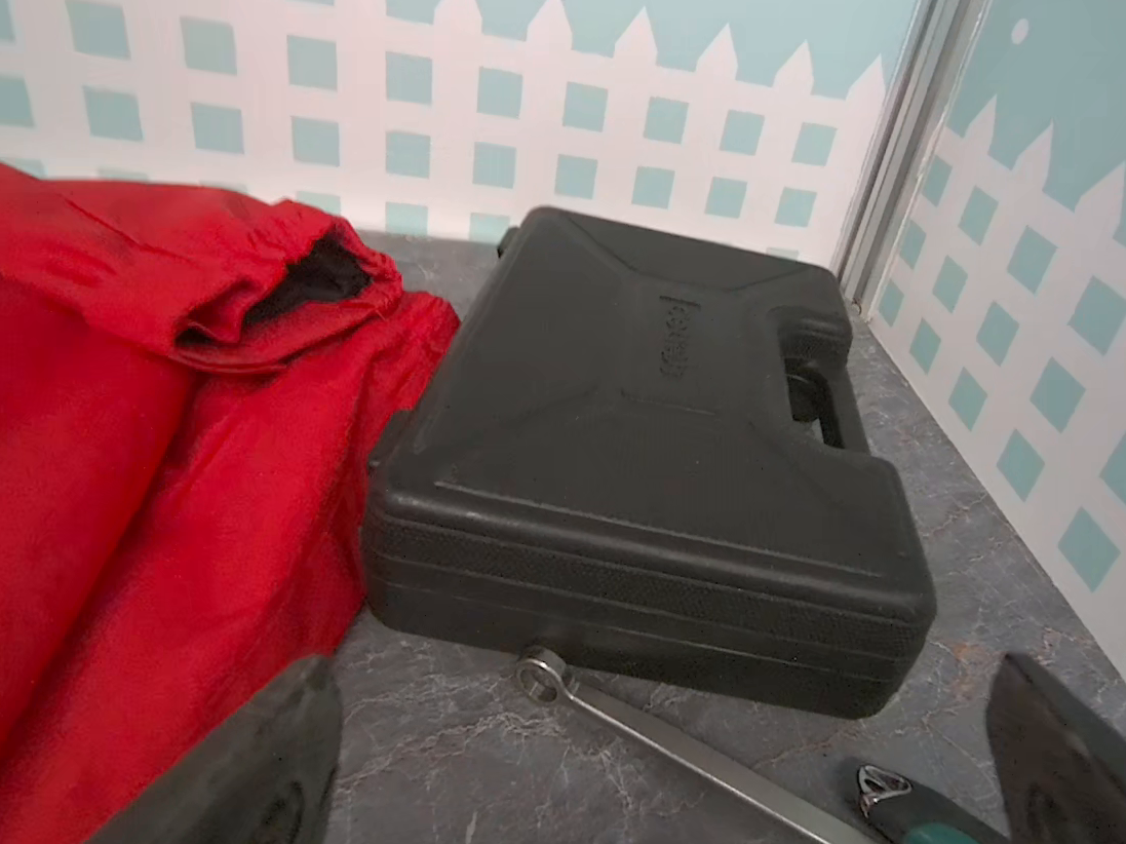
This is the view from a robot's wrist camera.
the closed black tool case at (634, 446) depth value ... 25 centimeters
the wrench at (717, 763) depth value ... 22 centimeters
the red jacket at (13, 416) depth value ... 21 centimeters
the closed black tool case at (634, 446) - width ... 18 centimeters
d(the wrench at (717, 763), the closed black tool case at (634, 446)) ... 10 centimeters
